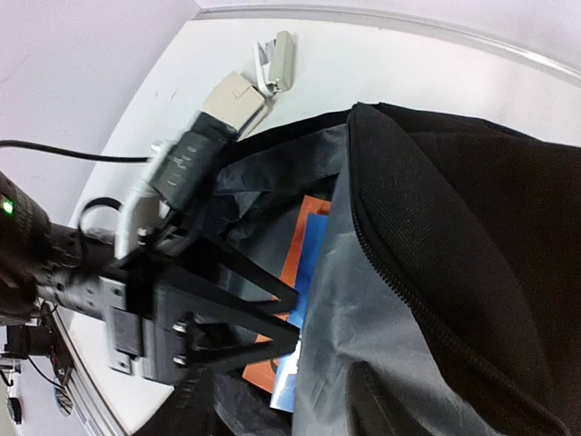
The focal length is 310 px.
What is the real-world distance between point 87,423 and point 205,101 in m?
0.588

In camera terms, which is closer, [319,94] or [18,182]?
[319,94]

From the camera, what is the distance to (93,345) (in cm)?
45.1

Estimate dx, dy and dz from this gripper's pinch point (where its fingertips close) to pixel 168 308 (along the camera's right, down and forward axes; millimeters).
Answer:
(-57, -9, 44)

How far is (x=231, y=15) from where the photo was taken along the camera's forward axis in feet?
1.764

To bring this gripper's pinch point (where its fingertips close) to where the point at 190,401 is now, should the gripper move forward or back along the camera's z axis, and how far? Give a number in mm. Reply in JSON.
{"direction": "back", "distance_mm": 25}

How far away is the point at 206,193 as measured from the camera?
0.176 meters

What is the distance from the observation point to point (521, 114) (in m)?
0.248

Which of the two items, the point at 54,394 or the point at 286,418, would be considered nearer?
the point at 286,418

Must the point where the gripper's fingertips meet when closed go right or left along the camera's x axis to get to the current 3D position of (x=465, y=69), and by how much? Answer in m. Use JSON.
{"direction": "right", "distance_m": 0.204}

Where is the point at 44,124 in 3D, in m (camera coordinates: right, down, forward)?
(-0.482, -0.189, 0.484)

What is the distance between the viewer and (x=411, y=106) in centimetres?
30.8

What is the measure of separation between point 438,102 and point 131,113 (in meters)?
0.573

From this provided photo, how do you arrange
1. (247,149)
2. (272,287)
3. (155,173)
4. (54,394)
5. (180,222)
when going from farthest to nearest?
1. (54,394)
2. (247,149)
3. (272,287)
4. (180,222)
5. (155,173)

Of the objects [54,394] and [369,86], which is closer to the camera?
[369,86]

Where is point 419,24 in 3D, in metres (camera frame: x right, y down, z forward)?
(0.181, -0.257, 0.334)

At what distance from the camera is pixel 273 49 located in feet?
1.303

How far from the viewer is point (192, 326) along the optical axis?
0.490ft

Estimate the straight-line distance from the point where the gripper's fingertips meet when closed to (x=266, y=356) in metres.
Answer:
0.068

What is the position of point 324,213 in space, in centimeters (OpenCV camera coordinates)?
(3.3, -0.5, 25.2)

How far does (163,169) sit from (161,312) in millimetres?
72

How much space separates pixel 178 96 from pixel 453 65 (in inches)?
17.32

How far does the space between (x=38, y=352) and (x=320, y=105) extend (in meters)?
0.672

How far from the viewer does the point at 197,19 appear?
601mm

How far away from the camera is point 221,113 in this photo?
411 mm

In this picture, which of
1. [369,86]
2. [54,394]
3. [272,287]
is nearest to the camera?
[272,287]

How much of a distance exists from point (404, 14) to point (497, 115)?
0.207 m
